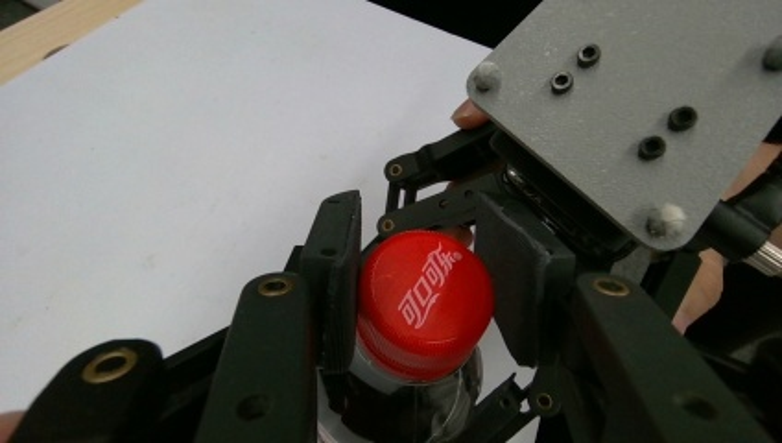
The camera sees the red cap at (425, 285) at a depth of 3.6 in.
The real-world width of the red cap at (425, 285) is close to 1.2 in.
